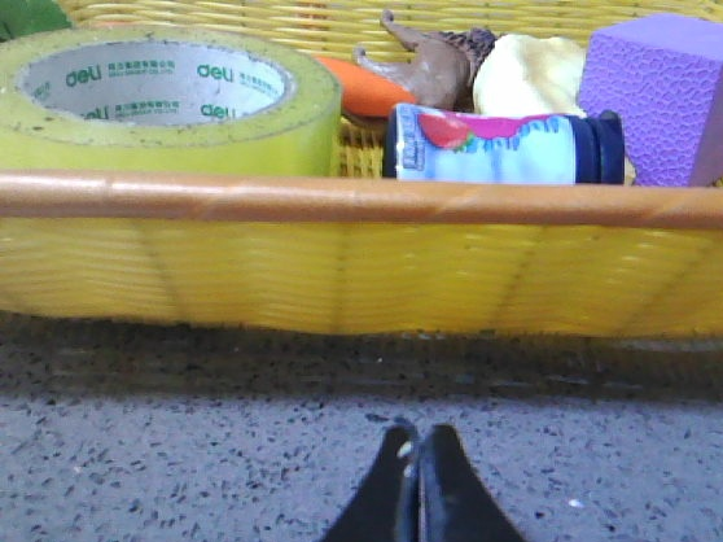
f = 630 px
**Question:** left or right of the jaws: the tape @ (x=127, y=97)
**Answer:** left

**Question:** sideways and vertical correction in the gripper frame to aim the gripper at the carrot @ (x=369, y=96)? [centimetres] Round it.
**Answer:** left: 2, then up: 6

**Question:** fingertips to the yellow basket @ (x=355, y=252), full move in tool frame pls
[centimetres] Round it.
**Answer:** left: 2, then up: 3, then forward: 5

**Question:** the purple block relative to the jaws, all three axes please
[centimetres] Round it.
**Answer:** right: 11, then up: 6, then forward: 17

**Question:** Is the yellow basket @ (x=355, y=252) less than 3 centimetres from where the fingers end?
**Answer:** Nope.

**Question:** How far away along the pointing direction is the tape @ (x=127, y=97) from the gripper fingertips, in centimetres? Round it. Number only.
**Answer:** 15

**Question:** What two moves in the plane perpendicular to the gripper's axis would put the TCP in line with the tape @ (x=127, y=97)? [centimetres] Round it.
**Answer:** left: 11, then up: 6

